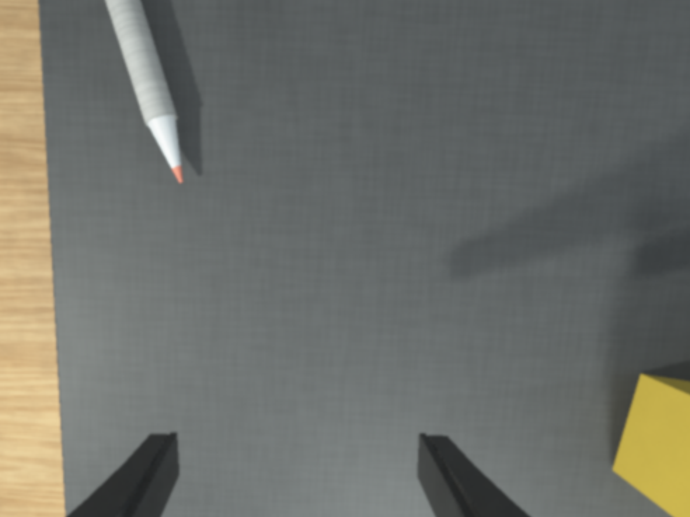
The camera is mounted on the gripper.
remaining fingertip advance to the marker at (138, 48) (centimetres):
8.2
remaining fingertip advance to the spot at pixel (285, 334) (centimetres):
9.2
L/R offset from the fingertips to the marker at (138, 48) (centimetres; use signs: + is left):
+6.6
